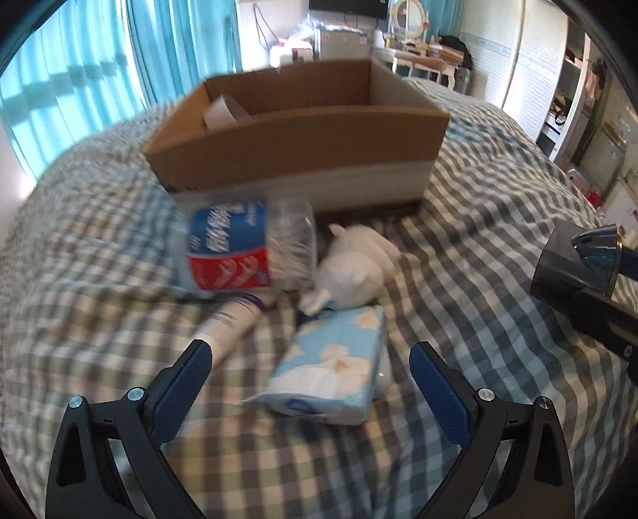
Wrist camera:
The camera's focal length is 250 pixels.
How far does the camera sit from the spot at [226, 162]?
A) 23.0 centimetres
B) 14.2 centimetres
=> B
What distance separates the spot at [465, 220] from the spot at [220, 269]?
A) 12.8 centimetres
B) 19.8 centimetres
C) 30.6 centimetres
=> B
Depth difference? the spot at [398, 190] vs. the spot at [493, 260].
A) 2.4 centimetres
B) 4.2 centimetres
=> B
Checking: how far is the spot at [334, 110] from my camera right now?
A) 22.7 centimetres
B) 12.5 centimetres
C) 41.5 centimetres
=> B
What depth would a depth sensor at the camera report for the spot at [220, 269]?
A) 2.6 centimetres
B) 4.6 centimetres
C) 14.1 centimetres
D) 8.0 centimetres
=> C
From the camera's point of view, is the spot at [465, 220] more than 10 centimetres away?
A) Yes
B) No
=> A
